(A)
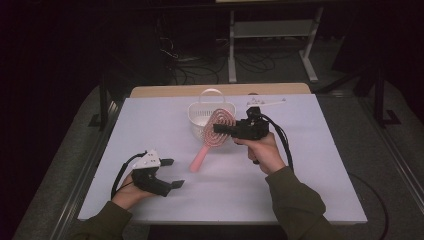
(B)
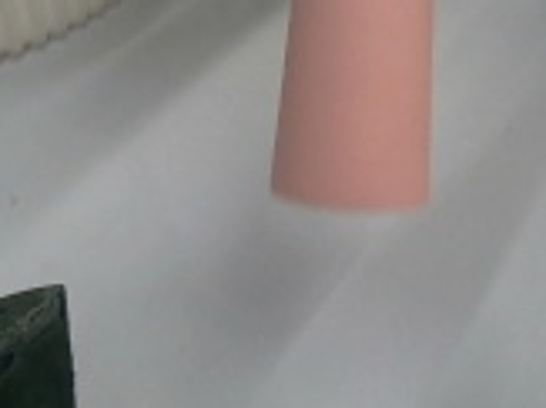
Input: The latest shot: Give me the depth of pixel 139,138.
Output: 207 millimeters
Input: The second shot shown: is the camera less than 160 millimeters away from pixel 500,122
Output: No
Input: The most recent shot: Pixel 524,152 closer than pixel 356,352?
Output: No
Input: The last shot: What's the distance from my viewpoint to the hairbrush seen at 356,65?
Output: 124 millimeters
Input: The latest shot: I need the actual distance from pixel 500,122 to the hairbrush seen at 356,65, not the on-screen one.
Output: 108 millimeters
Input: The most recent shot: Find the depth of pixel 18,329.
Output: 82 millimeters
